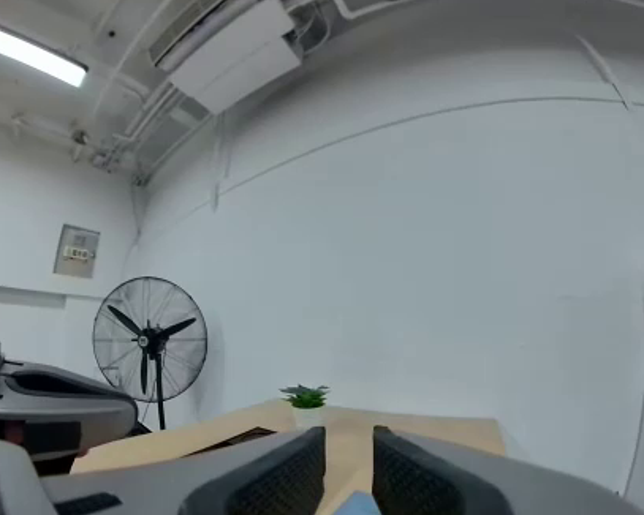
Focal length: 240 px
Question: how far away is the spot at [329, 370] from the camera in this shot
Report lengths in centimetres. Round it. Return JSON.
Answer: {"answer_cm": 96}

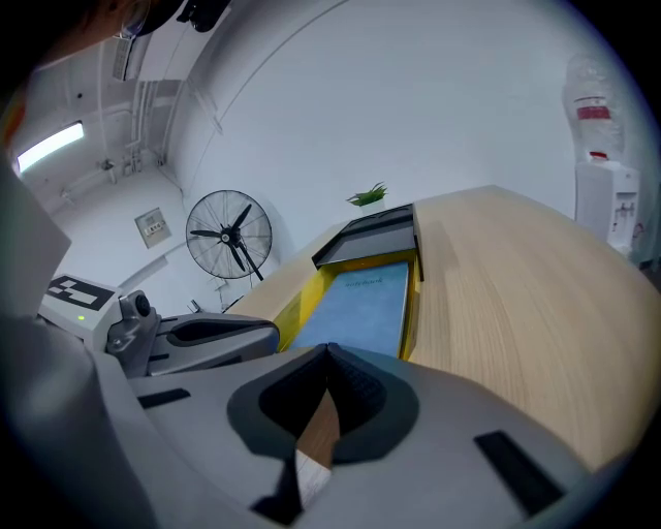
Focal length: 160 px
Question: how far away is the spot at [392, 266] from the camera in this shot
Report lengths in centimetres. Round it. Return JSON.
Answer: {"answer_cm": 25}

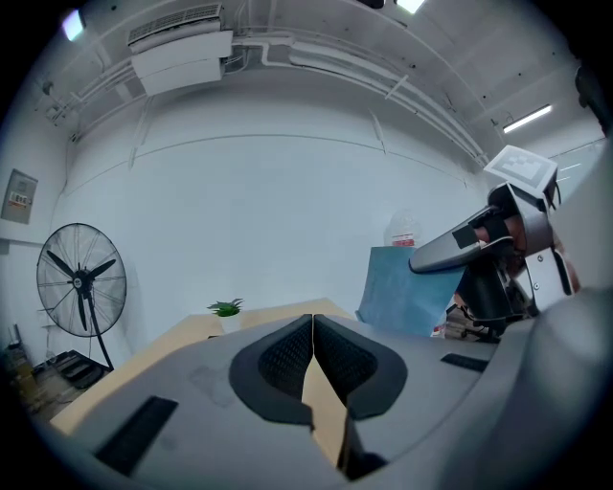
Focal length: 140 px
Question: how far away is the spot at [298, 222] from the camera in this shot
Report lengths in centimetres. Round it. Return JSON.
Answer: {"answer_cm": 103}

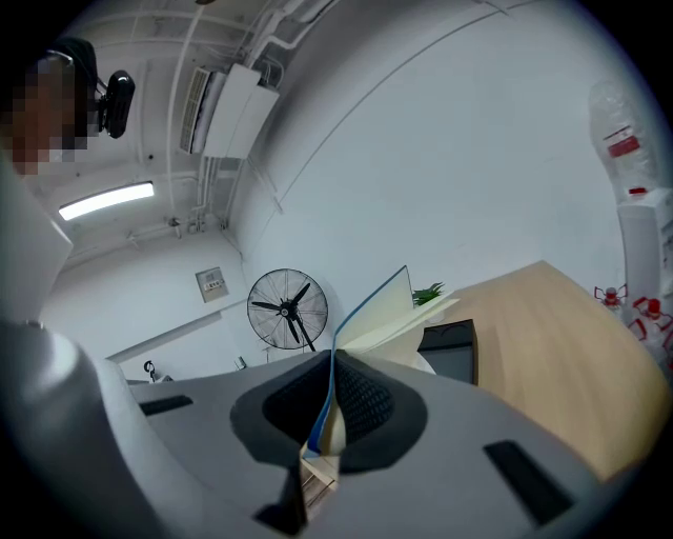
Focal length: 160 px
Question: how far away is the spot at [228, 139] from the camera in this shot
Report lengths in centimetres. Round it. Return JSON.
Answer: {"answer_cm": 113}

